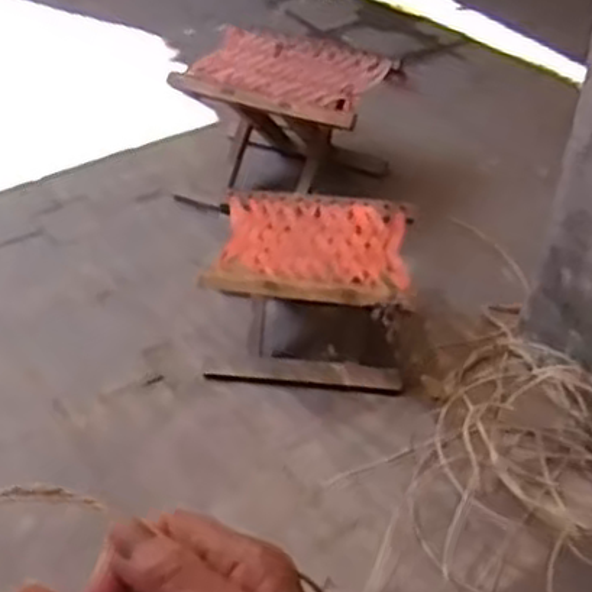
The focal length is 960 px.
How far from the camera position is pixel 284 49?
1737 mm

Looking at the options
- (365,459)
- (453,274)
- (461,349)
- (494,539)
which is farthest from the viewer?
(453,274)

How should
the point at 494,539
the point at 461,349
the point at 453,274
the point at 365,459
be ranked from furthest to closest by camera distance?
the point at 453,274, the point at 461,349, the point at 365,459, the point at 494,539

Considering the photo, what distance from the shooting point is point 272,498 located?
3.949ft

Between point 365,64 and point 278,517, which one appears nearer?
point 278,517

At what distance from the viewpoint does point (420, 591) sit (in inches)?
45.04

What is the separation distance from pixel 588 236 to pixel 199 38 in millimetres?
1340

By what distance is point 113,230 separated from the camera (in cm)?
165.7

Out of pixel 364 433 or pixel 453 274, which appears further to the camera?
pixel 453 274

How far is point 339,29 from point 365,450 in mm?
1474

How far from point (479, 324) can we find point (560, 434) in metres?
0.24

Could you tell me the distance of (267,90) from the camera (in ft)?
5.26

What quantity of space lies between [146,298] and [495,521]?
65.3 cm

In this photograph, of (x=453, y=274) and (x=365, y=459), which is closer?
(x=365, y=459)

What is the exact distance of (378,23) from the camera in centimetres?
252.7

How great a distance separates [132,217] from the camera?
5.513 feet

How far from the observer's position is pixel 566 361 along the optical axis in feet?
4.51

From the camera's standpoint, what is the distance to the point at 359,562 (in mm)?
1155

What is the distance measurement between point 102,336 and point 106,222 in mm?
286

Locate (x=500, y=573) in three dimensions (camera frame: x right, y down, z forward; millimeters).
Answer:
(244, 332, 1137)

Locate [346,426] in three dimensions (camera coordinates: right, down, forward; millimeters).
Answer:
(72, 186, 1363)

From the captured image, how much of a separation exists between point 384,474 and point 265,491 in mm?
172

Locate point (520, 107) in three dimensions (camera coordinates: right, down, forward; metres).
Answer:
(0.483, -0.403, 2.103)
